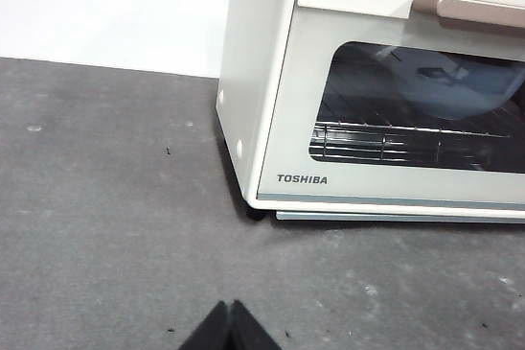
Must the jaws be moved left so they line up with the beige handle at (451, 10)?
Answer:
No.
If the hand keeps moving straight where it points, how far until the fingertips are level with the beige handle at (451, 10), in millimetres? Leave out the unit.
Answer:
170
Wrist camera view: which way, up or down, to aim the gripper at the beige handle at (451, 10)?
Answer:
up
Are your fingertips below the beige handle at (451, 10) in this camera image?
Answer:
Yes.
